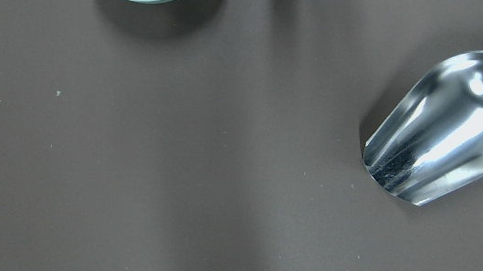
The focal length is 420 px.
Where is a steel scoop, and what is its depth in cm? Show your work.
Position in the image: (451, 132)
Edges: (423, 76), (475, 180)
Span in the image = sqrt((475 - 423)^2 + (180 - 76)^2) = 116 px
Physical span: about 9.7 cm
Distance = focal length * physical span / span in the image = 420 * 9.7 / 116 = 35.1 cm
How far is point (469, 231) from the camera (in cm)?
37.2
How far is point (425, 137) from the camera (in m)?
0.363
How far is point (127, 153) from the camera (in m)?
0.406
